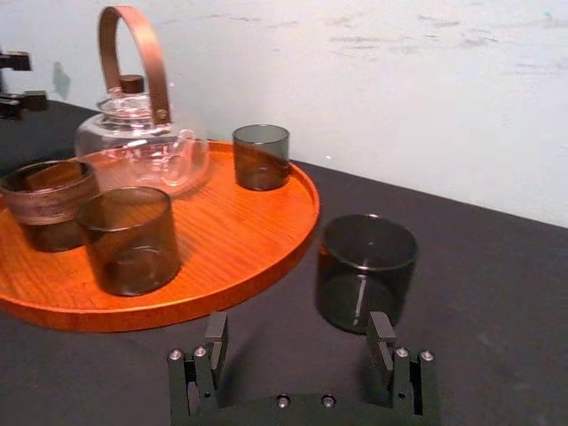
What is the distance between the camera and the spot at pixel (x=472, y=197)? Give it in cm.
Close to 40.8cm.
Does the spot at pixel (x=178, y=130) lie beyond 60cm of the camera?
no
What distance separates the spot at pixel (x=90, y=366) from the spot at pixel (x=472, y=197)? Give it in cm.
Straight line: 40.8cm.
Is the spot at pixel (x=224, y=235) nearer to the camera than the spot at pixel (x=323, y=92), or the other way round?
The spot at pixel (x=224, y=235) is in front.
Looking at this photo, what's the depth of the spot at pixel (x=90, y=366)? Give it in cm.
That's 21.3cm.
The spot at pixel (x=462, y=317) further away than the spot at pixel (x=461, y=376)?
yes
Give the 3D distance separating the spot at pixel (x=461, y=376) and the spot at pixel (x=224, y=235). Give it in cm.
Best guess: 22.1cm.
